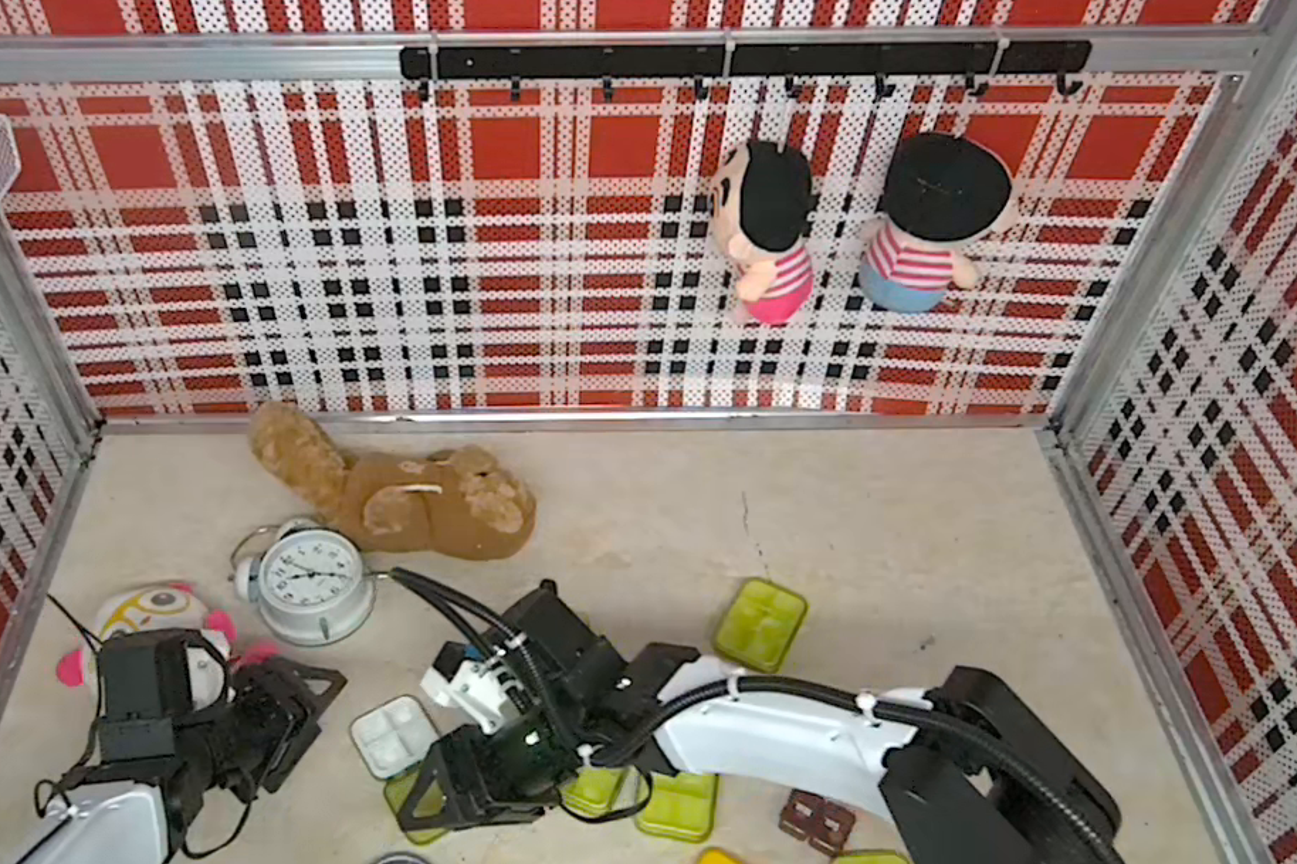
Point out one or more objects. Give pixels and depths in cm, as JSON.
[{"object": "doll with black hat", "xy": [941, 189], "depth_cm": 94.5}, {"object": "black hook rail", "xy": [698, 61], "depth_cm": 89.6}, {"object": "brown plush bear", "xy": [440, 501], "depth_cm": 104.4}, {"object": "doll with pink striped shirt", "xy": [761, 192], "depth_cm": 97.0}]
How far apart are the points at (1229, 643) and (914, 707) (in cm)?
65.5
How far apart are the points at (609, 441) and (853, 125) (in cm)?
43.9
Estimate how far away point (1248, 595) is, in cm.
97.5
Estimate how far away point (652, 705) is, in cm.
66.1
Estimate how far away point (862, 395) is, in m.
1.274
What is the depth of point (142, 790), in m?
0.638
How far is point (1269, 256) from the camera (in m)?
0.942
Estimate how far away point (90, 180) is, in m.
1.030
